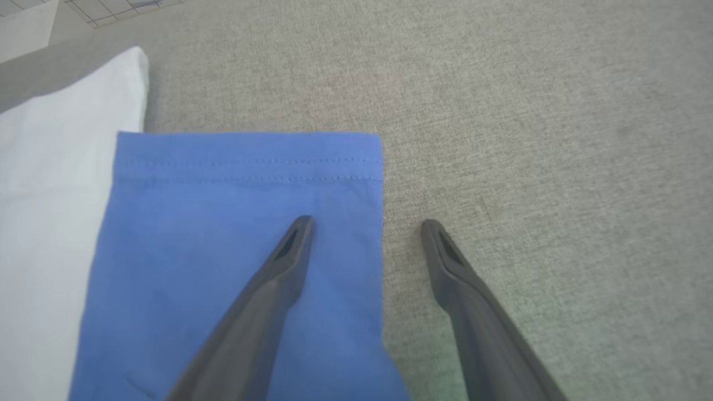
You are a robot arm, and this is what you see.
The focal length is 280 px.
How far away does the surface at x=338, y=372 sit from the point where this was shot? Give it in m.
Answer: 0.089 m
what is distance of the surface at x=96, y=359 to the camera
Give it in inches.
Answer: 3.7 in
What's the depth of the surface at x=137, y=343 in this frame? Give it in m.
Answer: 0.094 m
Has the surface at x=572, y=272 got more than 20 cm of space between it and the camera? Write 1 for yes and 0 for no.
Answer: 0
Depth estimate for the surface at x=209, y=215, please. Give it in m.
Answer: 0.107 m
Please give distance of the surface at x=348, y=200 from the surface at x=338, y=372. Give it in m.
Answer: 0.059 m
